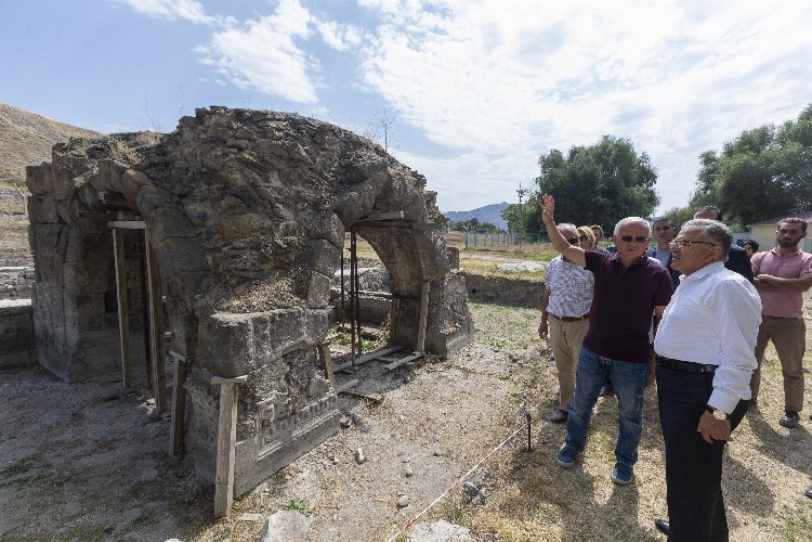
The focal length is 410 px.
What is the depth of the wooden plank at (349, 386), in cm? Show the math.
Edges: (336, 391), (359, 379)
Actual size ~ 36.3 cm
Apparent size = sqrt((359 - 336)**2 + (391 - 379)**2) = 26 px
Depth = focal length * actual size / apparent size = 410 * 36.3 / 26 = 572.4 cm
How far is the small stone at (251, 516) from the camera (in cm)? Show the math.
Edges: (238, 517), (265, 517)
Actual size ~ 21.7 cm
Apparent size = 265 - 238 = 27 px
Depth = focal length * actual size / apparent size = 410 * 21.7 / 27 = 329.5 cm
